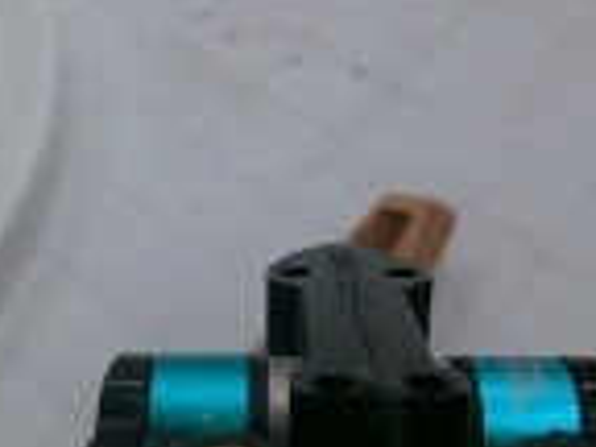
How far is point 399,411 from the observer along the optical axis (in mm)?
73

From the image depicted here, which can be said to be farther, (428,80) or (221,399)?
(428,80)

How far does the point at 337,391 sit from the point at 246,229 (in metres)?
0.10

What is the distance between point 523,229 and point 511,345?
27 millimetres

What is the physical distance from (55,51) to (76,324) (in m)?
0.06

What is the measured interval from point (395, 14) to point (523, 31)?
0.03 m

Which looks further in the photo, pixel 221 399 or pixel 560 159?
pixel 560 159

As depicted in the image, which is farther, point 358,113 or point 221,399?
point 358,113

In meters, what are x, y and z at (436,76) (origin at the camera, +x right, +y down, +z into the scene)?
(0.030, -0.032, 0.204)

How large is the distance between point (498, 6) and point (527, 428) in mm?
162

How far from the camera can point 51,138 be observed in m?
0.18

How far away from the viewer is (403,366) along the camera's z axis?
7.8cm

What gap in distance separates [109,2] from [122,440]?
0.16 meters

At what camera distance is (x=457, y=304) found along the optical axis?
6.58 inches

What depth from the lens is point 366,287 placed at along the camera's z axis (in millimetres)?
94

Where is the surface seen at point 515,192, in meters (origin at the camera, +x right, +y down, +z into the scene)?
(0.043, -0.006, 0.184)

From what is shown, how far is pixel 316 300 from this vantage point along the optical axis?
0.294ft

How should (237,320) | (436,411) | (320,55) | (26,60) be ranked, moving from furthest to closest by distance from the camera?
(320,55), (26,60), (237,320), (436,411)

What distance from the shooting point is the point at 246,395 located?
0.256ft

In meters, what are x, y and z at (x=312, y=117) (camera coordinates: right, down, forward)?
(0.003, -0.022, 0.194)

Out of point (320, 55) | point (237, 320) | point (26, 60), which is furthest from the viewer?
point (320, 55)

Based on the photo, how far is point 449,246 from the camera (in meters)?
0.17

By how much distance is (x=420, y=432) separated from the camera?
0.240 ft
